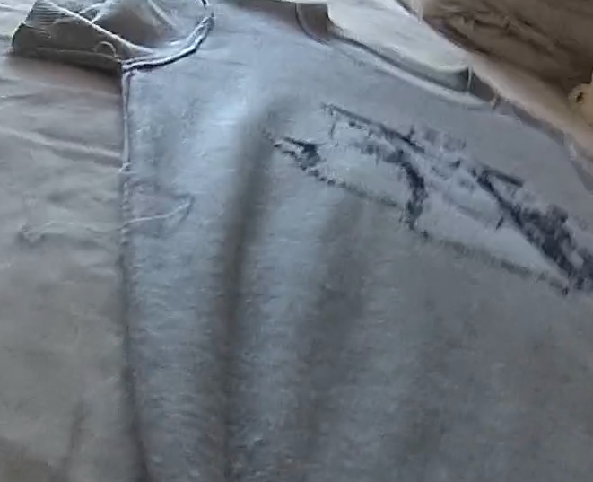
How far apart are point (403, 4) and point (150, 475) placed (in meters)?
0.84

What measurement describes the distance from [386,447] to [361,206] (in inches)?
5.82

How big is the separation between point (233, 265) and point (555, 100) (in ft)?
2.23

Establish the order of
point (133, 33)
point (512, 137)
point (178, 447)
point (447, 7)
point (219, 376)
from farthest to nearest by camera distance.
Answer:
point (447, 7)
point (512, 137)
point (133, 33)
point (219, 376)
point (178, 447)

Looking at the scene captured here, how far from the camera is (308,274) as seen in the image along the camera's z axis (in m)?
0.27

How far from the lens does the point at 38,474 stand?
0.507 feet

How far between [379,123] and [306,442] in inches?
11.63

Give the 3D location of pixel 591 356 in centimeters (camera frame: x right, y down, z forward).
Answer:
(15.4, 5.1, 32.3)

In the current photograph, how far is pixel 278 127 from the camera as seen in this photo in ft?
1.23

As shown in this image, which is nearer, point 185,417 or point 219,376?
point 185,417

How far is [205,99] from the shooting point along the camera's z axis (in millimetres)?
371

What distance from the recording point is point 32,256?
0.720 ft

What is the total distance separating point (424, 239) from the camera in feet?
1.10

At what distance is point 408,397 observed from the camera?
0.782ft

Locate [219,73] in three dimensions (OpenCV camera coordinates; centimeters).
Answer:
(-4.5, -10.6, 41.1)

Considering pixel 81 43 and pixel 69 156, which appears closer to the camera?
pixel 69 156

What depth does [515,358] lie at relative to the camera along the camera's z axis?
0.29 m

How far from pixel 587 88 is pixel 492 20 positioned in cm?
14.9

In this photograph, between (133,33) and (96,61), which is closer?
(96,61)

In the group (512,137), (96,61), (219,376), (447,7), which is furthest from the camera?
(447,7)

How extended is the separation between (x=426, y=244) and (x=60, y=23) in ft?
0.76

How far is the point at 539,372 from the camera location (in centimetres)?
28.8

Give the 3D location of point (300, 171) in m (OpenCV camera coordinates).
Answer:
(0.002, -0.035, 0.340)
